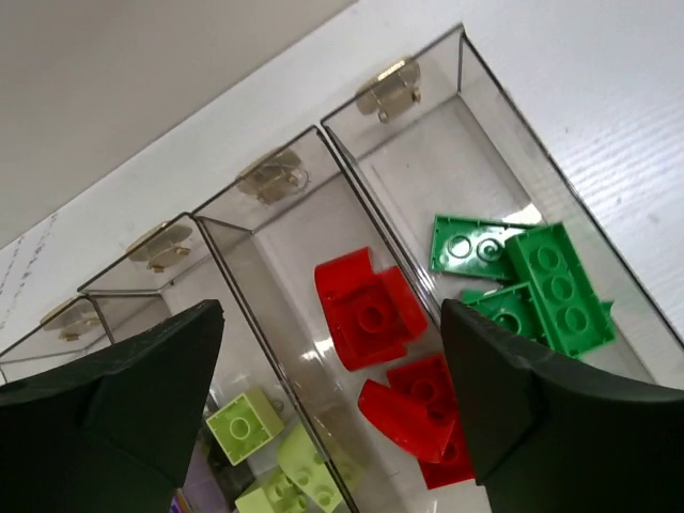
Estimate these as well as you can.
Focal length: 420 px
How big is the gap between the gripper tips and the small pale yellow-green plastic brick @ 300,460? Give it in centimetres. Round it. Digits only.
13
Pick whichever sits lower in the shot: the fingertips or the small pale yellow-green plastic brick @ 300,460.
the small pale yellow-green plastic brick @ 300,460
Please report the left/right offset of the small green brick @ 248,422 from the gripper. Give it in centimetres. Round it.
left 5
